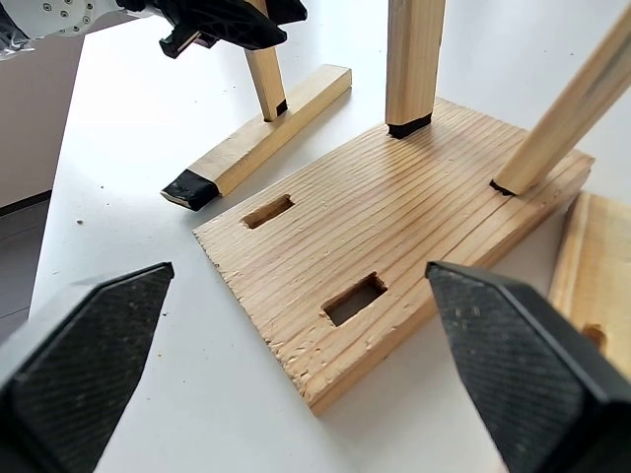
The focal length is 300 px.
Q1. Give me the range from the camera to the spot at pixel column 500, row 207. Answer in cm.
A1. 16.5 centimeters.

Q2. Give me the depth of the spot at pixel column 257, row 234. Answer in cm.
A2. 18.3 centimeters.

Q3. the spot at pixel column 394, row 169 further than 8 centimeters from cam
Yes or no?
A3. Yes.

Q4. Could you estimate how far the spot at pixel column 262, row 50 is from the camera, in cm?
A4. 23.9 centimeters.

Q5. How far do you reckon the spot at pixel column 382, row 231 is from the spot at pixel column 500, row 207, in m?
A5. 0.065 meters.

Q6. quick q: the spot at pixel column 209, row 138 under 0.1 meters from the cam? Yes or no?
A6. No.

